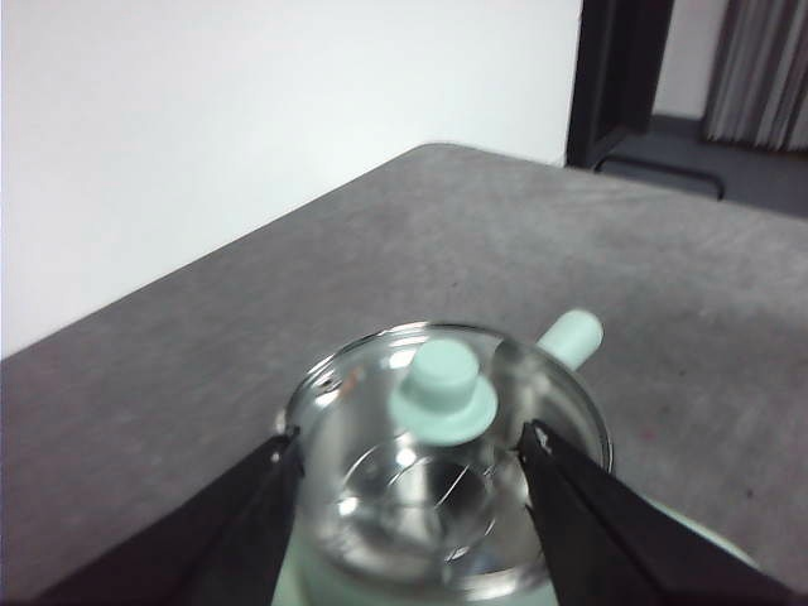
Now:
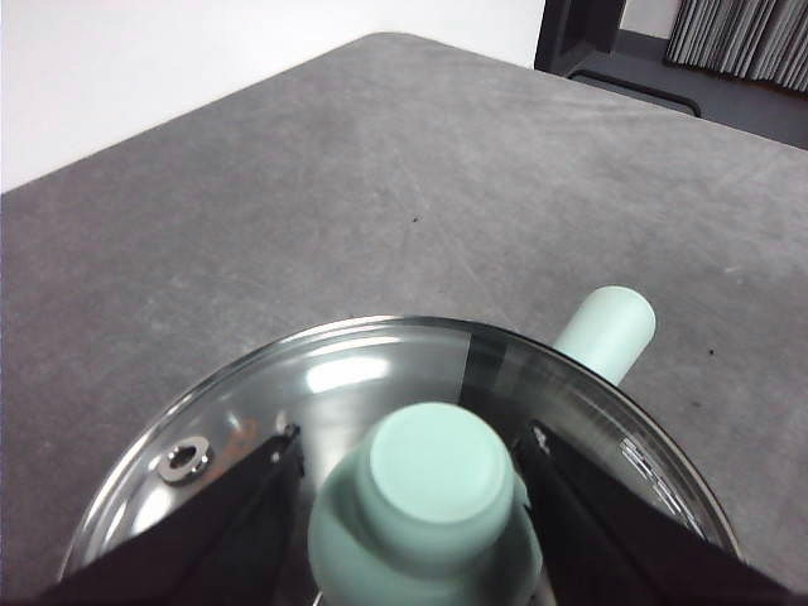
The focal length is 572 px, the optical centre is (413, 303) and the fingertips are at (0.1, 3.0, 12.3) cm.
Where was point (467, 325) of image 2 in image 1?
[475, 329]
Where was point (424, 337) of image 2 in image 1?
[450, 337]
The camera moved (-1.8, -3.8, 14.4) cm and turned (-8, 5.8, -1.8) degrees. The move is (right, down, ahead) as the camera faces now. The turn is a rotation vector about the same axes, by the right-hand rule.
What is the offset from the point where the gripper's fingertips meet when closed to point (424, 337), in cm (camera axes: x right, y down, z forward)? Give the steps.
Match in image 1: (450, 337)
Lens distortion: small
Corrected for the turn = (450, 337) rotated by (8, -5.8, 1.8) degrees = (392, 257)
Disparity in y = 257 − 337 = -80 px
Pixels from centre = 257 − 303 = -46 px
Depth = (focal length × move down − pixels from centre × move ahead) / disparity = (572 × (-3.8) − (-46) × 14.4) / (-80) = (-2173.6 − (-662.4)) / (-80) = -1511.2 / (-80) = 18.9 cm
Right of the camera = (x − centre x) × depth / focal length = (424 − 413) × 18.9 / 572 = 0.4 cm
Down from the camera = (y − centre y) × depth / focal length = (337 − 303) × 18.9 / 572 = 1.1 cm
From the fingertips = (right, down, depth) − fingertips = (0.4, 1.1, 18.9) − (0.1, 3.0, 12.3) = (0.3, -1.9, 6.6) cm
Is that point where the fingertips would close? no
